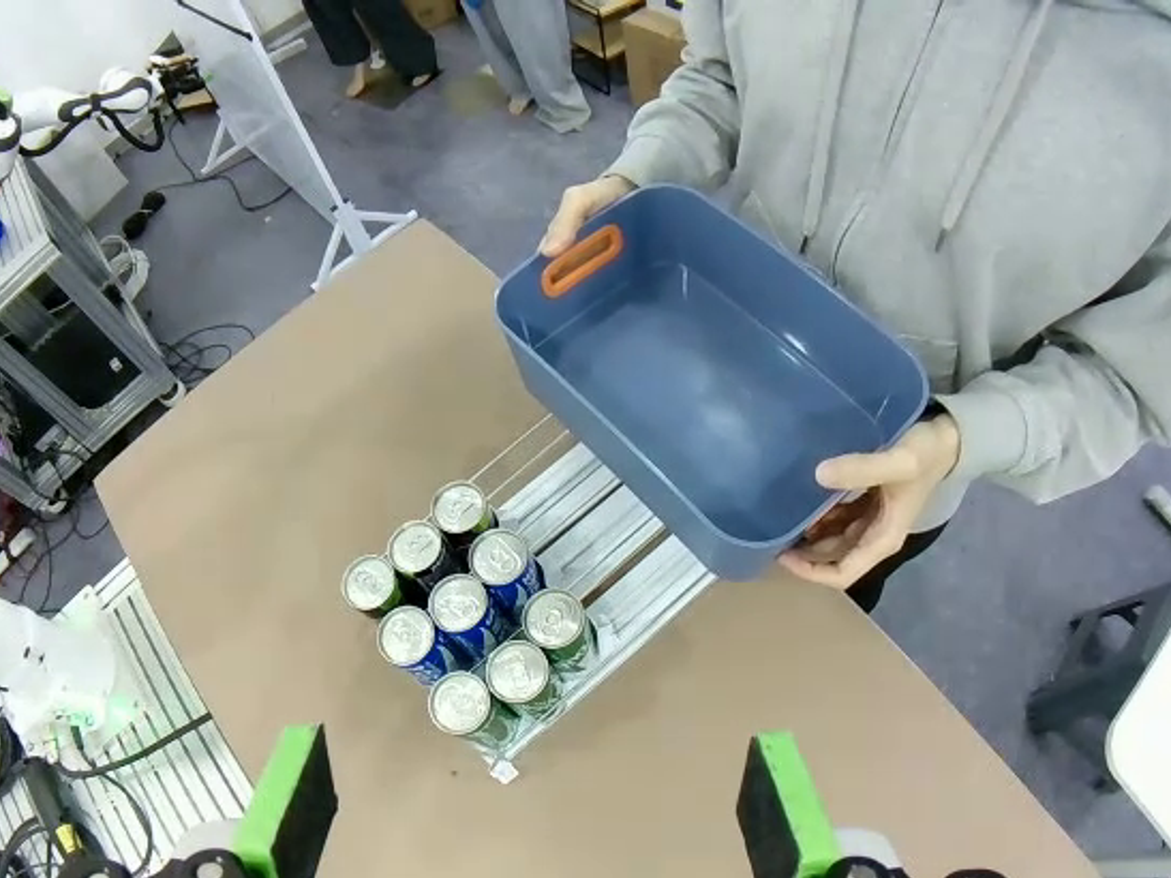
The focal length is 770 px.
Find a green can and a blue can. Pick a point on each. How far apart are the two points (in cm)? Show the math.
Green can: at (465, 712), depth ~ 61.0 cm
Blue can: at (504, 562), depth ~ 65.5 cm
Gap across the image ~ 12.4 cm
Depth gap = 65.5 - 61.0 = 4.5 cm
Straight-line distance = sqrt(gap across the image**2 + depth gap**2) = sqrt(12.4**2 + 4.5**2) = 13.2 cm
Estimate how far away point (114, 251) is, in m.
2.396
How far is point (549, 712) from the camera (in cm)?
71.8
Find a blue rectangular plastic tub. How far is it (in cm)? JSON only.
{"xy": [711, 369], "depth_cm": 59.9}
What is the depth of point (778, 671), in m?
0.712
